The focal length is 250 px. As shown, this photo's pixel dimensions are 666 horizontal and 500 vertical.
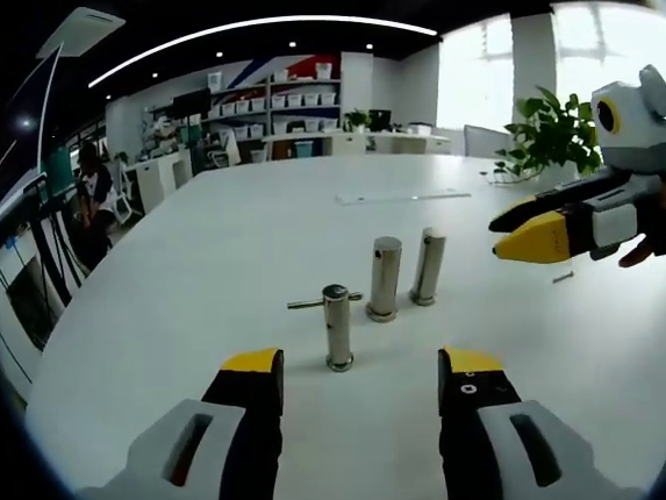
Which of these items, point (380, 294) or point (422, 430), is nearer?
point (422, 430)

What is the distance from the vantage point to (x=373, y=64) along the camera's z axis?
14.615 ft

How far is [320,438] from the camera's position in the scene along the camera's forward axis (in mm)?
106

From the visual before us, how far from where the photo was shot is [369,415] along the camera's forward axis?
0.388 ft

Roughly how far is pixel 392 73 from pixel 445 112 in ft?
7.104

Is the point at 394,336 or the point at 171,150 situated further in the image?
the point at 171,150

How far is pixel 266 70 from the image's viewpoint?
437.5 centimetres

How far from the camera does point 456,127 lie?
3.313 metres

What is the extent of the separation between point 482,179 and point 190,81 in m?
6.274

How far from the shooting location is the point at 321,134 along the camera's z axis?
9.651 ft

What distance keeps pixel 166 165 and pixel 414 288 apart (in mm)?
3652

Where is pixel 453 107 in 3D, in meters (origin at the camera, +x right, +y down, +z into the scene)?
(1.979, -2.394, 3.244)

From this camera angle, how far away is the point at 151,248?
0.310 meters

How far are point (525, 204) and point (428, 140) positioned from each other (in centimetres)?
316.1

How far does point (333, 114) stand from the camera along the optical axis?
184.62 inches

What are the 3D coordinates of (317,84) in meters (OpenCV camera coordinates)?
(-0.403, -3.575, 4.451)

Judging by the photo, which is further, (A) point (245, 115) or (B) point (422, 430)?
(A) point (245, 115)

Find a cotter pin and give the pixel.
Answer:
(310,301)
